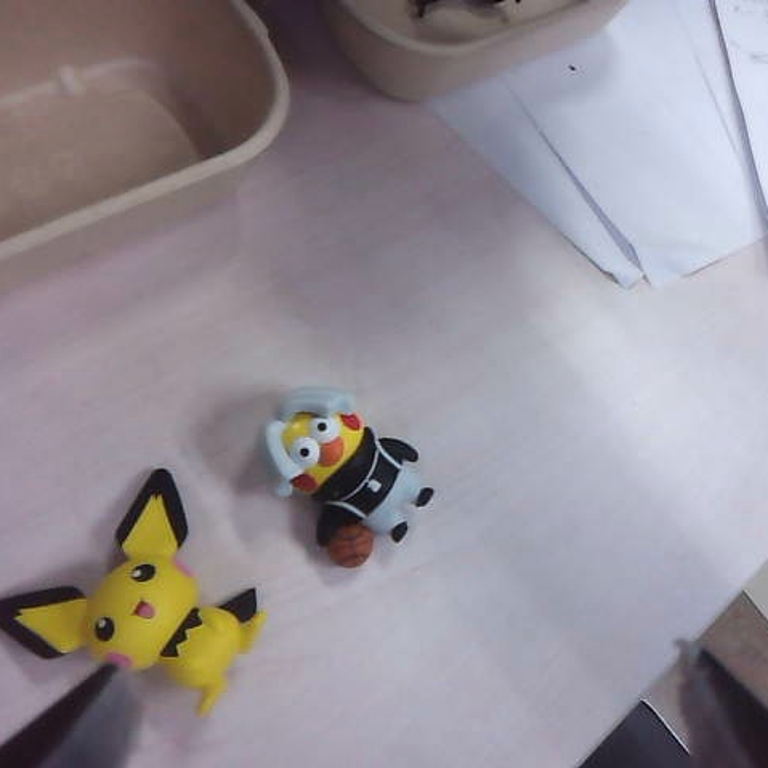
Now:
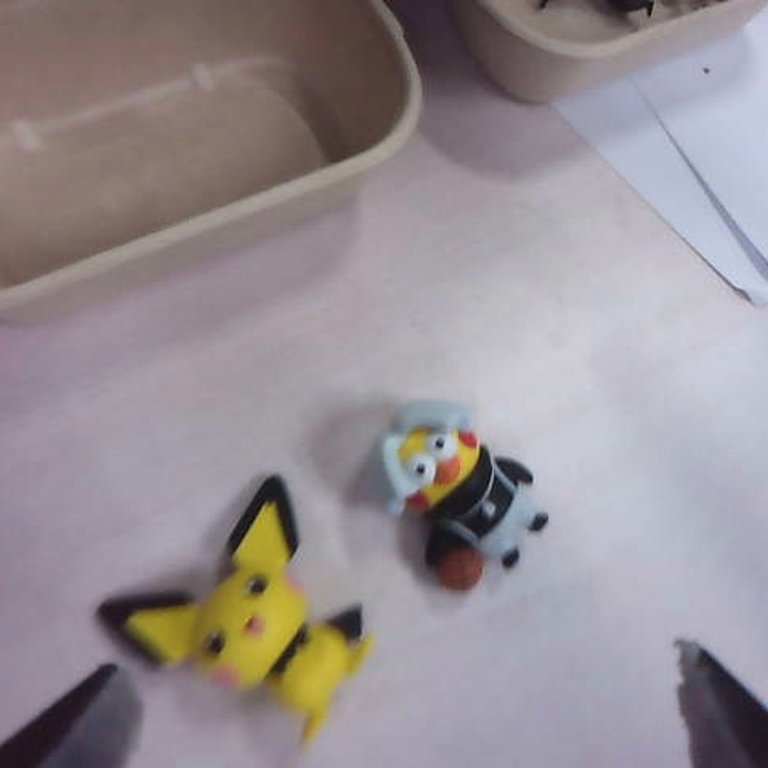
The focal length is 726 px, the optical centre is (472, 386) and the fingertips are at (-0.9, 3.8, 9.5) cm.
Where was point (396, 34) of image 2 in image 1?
[261, 35]
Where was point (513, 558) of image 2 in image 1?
[402, 532]
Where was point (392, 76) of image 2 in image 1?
[259, 76]
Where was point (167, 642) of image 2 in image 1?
[58, 634]
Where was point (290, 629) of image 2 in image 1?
[181, 612]
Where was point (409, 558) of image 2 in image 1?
[301, 539]
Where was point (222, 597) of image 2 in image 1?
[109, 586]
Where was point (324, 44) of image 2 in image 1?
[192, 46]
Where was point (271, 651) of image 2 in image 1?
[162, 634]
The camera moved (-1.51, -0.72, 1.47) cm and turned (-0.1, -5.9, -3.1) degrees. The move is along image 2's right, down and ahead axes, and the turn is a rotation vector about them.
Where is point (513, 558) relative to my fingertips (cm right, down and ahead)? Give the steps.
Match in image 1: (402, 532)
Lens distortion: small
Corrected for the turn = (402, 532) rotated by (0.1, 5.9, 3.1) degrees = (469, 528)
Parallax in x = 469 − 513 = -44 px
Pixels from centre = 469 − 472 = -3 px
Depth = (focal length × move right − pixels from centre × move ahead) / parallax = (726 × (-1.51) − (-3) × 1.47) / (-44) = (-1096.26 − (-4.41)) / (-44) = -1091.85 / (-44) = 24.8 cm
Right of the camera = (x − centre x) × depth / focal length = (513 − 472) × 24.8 / 726 = 1.4 cm
Down from the camera = (y − centre y) × depth / focal length = (558 − 386) × 24.8 / 726 = 5.9 cm
From the fingertips = (right, down, depth) − fingertips = (1.4, 5.9, 24.8) − (-0.9, 3.8, 9.5) = (2.3, 2.1, 15.3) cm
Is that point where the fingertips would close? no
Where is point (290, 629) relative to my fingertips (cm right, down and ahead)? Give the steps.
Match in image 1: (181, 612)
Lens distortion: small
Corrected for the turn = (181, 612) rotated by (0.1, 5.9, 3.1) degrees = (254, 589)
Parallax in y = 589 − 629 = -40 px
Pixels from centre = 589 − 386 = 203 px
Depth = (focal length × move down − pixels from centre × move ahead) / parallax = (726 × (-0.72) − 203 × 1.47) / (-40) = (-522.72 − 298.41) / (-40) = -821.13 / (-40) = 20.5 cm
Right of the camera = (x − centre x) × depth / focal length = (290 − 472) × 20.5 / 726 = -5.1 cm
Down from the camera = (y − centre y) × depth / focal length = (629 − 386) × 20.5 / 726 = 6.9 cm
From the fingertips = (right, down, depth) − fingertips = (-5.1, 6.9, 20.5) − (-0.9, 3.8, 9.5) = (-4.2, 3.1, 11.0) cm
Is that point where the fingertips would close? no
